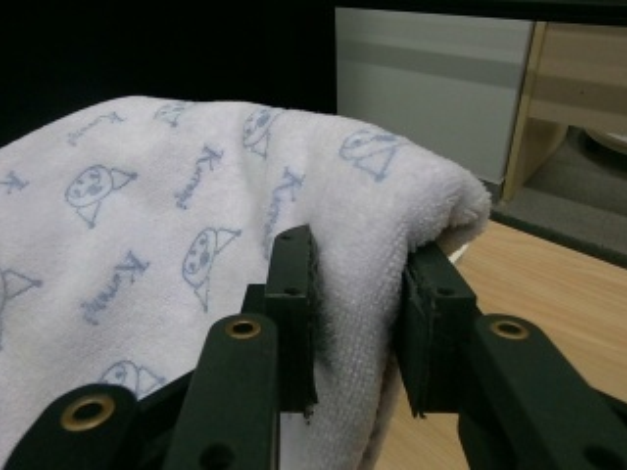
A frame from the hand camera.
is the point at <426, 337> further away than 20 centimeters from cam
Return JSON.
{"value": false}
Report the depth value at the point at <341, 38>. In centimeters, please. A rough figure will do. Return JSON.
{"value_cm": 150}
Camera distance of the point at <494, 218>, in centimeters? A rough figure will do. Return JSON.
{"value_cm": 140}
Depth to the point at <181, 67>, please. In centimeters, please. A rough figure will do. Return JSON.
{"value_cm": 110}
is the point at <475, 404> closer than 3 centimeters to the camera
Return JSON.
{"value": false}
